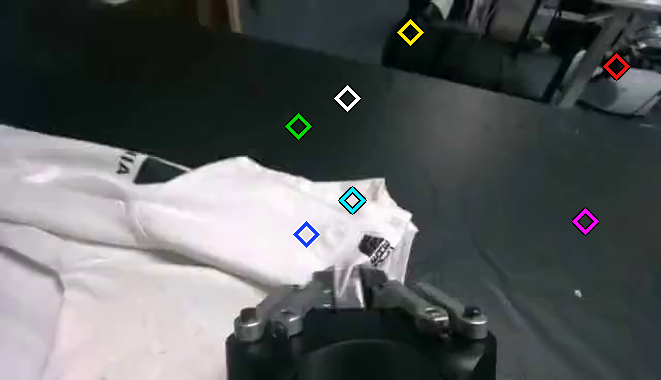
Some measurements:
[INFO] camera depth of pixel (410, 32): 56.9 in
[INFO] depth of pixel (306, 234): 10.3 in
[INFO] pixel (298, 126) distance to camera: 15.8 in
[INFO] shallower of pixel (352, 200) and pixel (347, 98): Pixel (352, 200)
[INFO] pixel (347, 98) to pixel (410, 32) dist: 46.4 in
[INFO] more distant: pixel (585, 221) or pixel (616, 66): Pixel (616, 66)
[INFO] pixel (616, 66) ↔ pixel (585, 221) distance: 63.8 in
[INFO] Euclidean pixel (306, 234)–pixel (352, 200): 2.5 in
